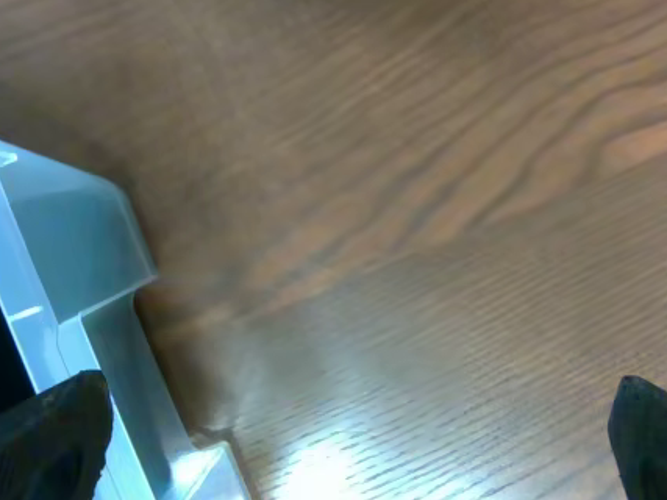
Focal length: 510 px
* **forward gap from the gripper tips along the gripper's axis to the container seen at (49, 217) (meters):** 0.100
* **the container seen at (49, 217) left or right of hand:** left
